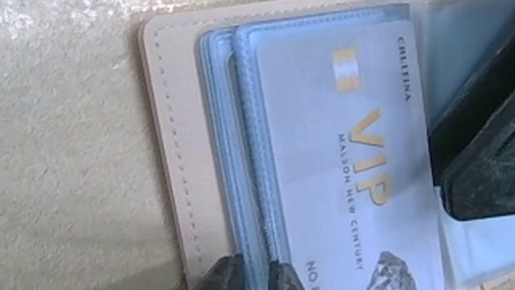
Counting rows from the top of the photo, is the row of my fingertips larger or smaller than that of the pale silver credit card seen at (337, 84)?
The row number is larger for the fingertips.

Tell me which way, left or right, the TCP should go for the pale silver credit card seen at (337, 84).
The answer is right.

